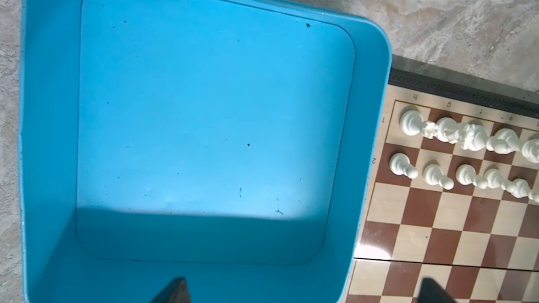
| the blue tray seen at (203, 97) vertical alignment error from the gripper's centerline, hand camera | 6 millimetres up |
